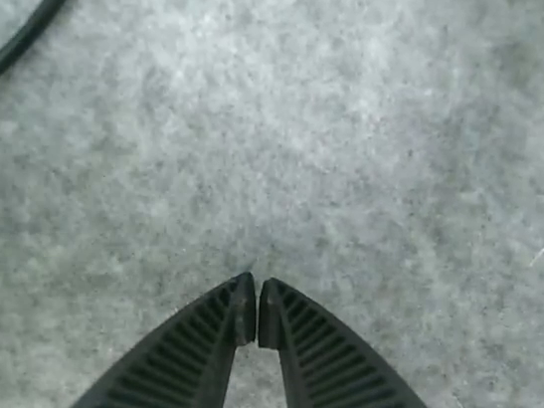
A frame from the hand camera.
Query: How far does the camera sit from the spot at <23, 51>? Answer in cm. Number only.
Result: 11.3
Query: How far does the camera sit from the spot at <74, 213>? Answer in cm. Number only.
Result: 12.0
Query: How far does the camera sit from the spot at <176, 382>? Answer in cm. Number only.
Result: 8.7
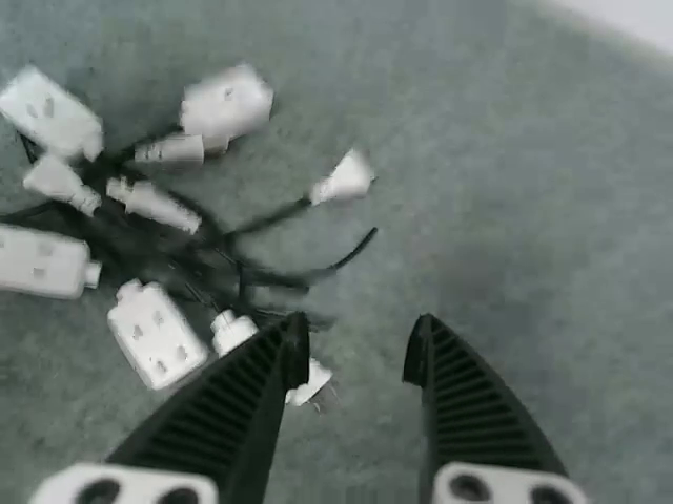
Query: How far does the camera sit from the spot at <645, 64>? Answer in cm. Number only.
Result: 41.3
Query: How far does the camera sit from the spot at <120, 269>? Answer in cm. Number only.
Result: 26.4
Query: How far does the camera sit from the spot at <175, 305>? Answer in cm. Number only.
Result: 26.9
